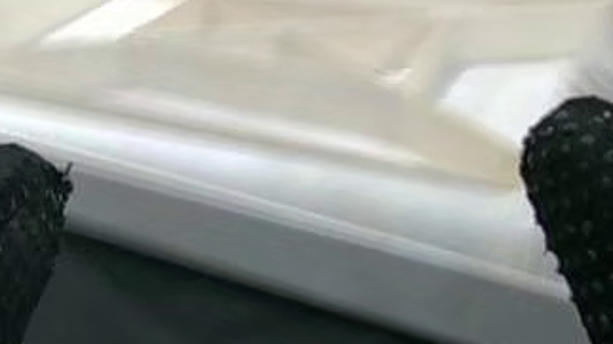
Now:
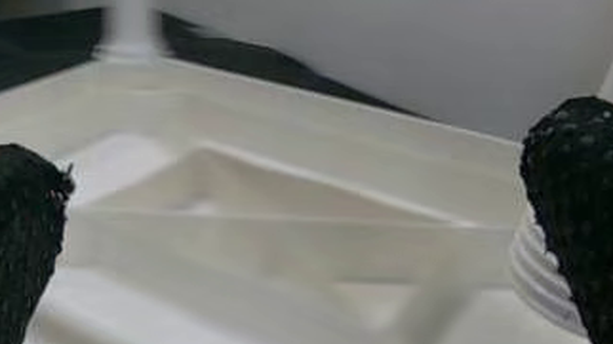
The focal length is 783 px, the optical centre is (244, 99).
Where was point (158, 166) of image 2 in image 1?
[173, 6]
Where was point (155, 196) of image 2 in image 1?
[187, 25]
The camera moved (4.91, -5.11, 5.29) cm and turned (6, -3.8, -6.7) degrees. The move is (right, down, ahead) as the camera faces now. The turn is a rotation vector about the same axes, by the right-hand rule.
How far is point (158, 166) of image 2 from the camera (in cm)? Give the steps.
Match in image 1: (173, 6)
Lens distortion: small
Without the rotation = (173, 6) rotated by (-6, 3.8, 6.7) degrees = (232, 84)
Disparity in y = 84 - 166 = -82 px
Pixels from centre = 84 - 99 = -15 px
Depth = (focal length × move down - pixels from centre × move ahead) / disparity = (783 × (-5.11) - (-15) × 5.29) / (-82) = (-4001.13 - (-79.35)) / (-82) = -3921.78 / (-82) = 47.8 cm
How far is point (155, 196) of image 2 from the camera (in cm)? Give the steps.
Match in image 1: (187, 25)
Lens distortion: small
Without the rotation = (187, 25) rotated by (-6, 3.8, 6.7) degrees = (243, 104)
Disparity in y = 104 - 196 = -92 px
Pixels from centre = 104 - 99 = 5 px
Depth = (focal length × move down - pixels from centre × move ahead) / disparity = (783 × (-5.11) - 5 × 5.29) / (-92) = (-4001.13 - 26.45) / (-92) = -4027.58 / (-92) = 43.8 cm
